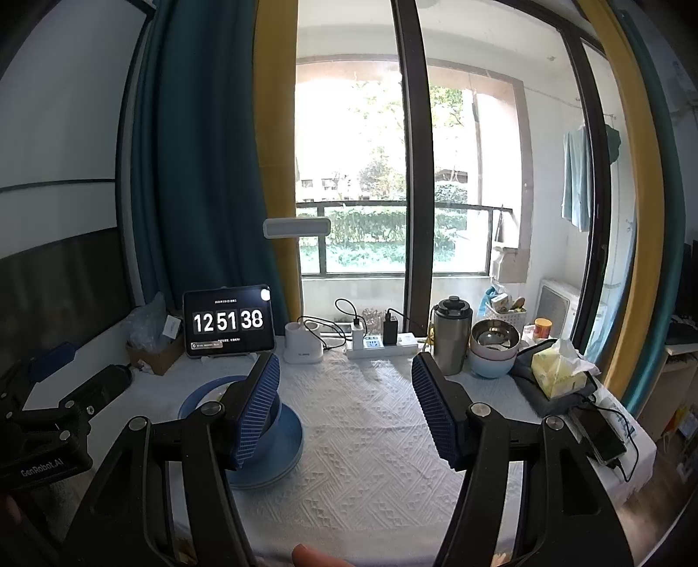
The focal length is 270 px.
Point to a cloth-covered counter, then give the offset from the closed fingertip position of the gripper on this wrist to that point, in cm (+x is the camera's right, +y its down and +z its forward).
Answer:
(370, 428), offset (4.5, 22.3, 31.0)

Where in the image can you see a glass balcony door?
(357, 175)

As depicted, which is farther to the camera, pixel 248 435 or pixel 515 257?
pixel 515 257

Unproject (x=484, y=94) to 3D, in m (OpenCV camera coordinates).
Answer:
(1.248, -1.715, 1.721)

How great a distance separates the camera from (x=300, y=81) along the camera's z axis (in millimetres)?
1103

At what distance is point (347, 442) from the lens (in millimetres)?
405

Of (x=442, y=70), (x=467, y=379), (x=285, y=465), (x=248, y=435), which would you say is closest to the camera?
(x=248, y=435)

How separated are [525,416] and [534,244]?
2254 millimetres

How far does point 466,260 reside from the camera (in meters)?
2.310

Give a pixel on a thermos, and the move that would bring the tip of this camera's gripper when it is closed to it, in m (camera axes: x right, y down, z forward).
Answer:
[451, 334], offset (0.227, 0.069, 0.411)

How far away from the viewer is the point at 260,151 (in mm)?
572

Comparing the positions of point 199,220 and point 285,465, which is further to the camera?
point 199,220

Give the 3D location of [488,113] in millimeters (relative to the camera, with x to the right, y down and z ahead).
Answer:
(1281, -1534, 1780)

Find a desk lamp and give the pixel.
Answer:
[301,279]

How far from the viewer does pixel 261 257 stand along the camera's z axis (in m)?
0.675

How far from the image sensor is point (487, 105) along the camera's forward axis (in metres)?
1.756

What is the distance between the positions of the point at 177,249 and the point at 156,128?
0.371 meters

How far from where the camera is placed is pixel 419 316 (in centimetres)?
82.9

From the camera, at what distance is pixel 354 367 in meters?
0.633

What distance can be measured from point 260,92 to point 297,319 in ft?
2.054

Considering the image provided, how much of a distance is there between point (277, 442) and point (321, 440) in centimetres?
7.7
